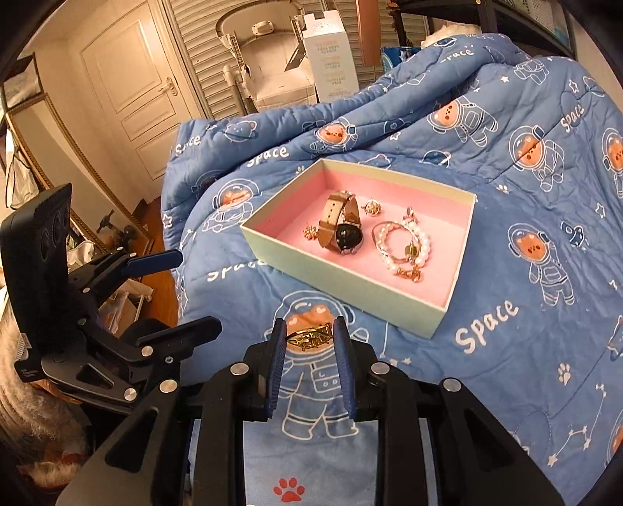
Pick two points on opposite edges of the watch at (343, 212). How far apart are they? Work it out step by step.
Physical size ≈ 6.2 cm
Endpoints: (337, 252), (347, 191)
Apparent size = √((347 − 337)² + (252 − 191)²) = 62 px
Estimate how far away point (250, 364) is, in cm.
8.4
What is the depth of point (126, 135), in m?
1.48
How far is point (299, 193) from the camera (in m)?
0.28
